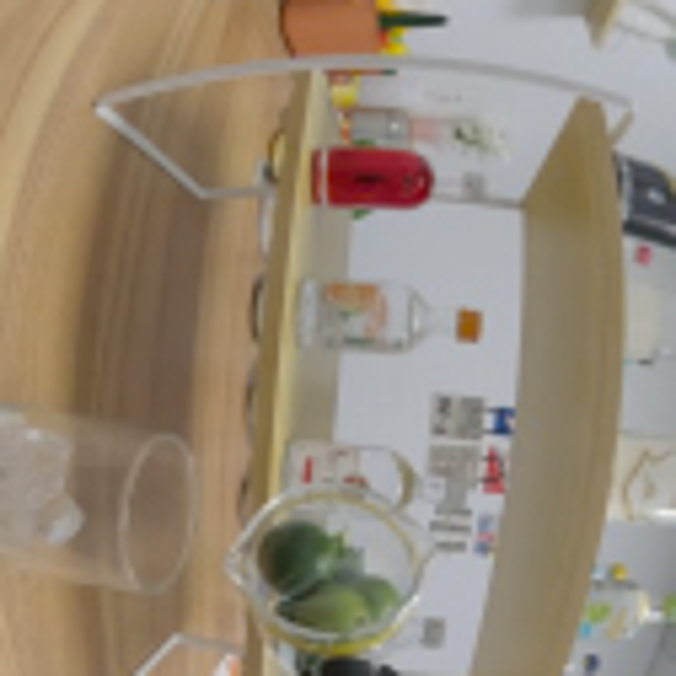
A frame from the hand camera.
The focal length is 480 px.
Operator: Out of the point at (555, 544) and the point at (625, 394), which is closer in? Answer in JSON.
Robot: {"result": "point at (555, 544)"}
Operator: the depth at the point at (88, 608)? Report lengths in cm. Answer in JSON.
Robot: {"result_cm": 27.6}
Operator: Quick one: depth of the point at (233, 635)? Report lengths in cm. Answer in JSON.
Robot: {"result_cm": 59.4}
